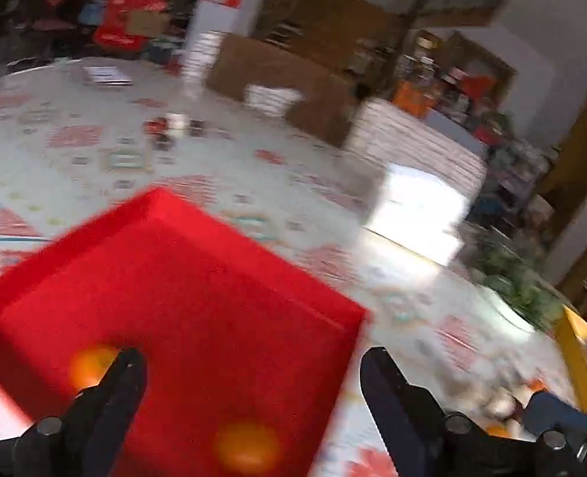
**Question:** Tell me the distance from the viewpoint to the red tray at <198, 306>. Use mm. A rough figure will do.
**Answer:** Approximately 270 mm.

**Question:** Pick the farther one: the spot at pixel <69, 263> or the spot at pixel <308, 451>.
**Answer:** The spot at pixel <69, 263> is farther.

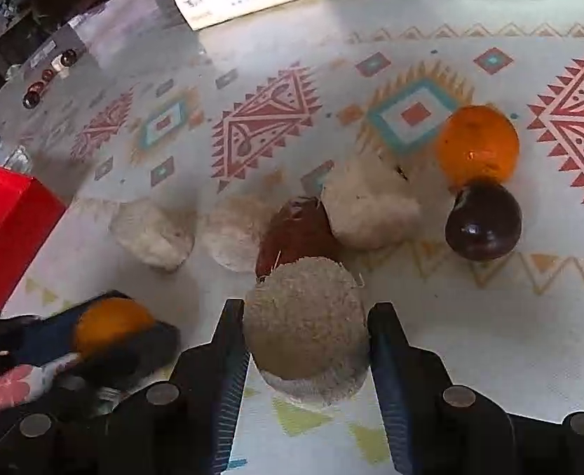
**Question:** Tell me the distance from the viewpoint to the spot at pixel <474, 99>. Use mm. A rough figure will do.
**Answer:** Approximately 185 mm.

**Question:** Pick the farther one: the dark plum at <484, 231> or the spot at pixel <168, 393>.
**Answer:** The dark plum at <484, 231> is farther.

